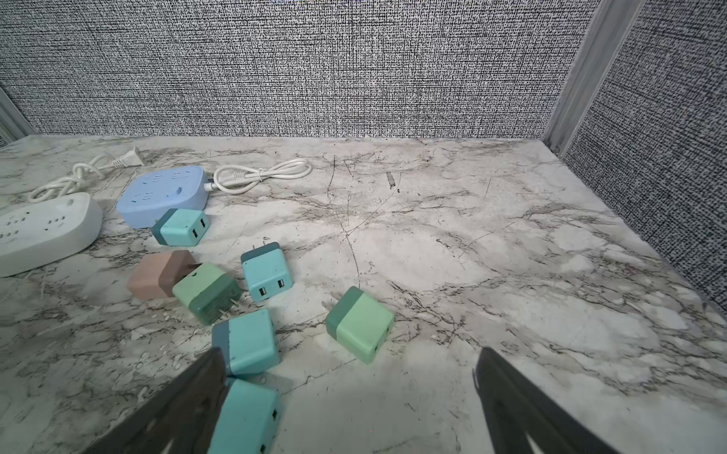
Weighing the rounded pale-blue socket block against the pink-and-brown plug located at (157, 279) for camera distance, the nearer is the pink-and-brown plug.
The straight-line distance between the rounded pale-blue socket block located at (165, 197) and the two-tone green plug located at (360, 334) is 30.6 centimetres.
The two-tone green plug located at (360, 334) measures 4.8 centimetres across.
